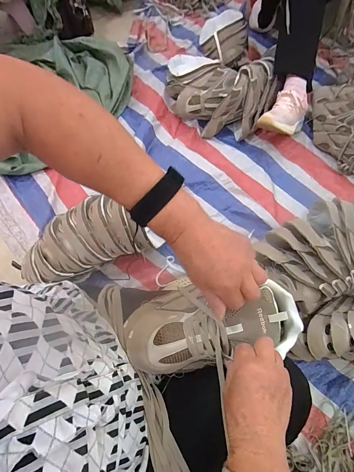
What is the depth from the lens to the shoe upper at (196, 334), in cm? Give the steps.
Edge pixels: (124, 337), (299, 313)
Real size parallel to the image plane: about 25.0 cm
Apparent size = sqrt((299 - 124)^2 + (337 - 313)^2) = 177 px
Focal length: about 290 px
Distance from the camera = focal length * real size / apparent size = 290 * 25.0 / 177 = 41.0 cm
